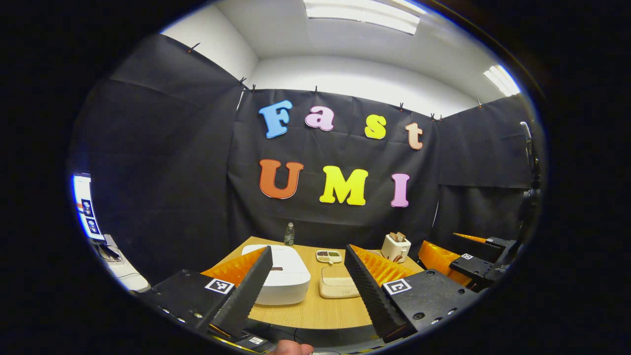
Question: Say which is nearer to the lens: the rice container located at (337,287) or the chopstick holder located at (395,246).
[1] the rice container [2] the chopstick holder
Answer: [1] the rice container

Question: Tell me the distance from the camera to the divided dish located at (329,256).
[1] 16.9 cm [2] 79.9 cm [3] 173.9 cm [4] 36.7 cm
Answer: [2] 79.9 cm

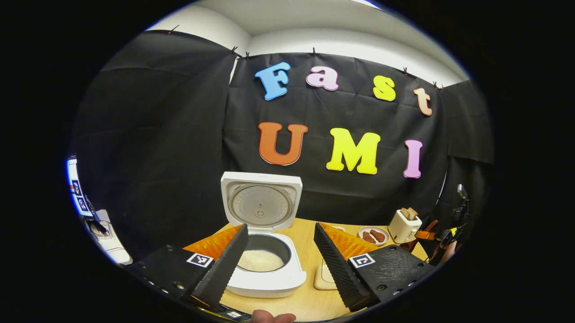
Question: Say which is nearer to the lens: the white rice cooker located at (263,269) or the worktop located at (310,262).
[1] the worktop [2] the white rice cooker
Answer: [2] the white rice cooker

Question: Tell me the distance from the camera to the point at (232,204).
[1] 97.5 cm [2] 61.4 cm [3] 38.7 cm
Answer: [3] 38.7 cm

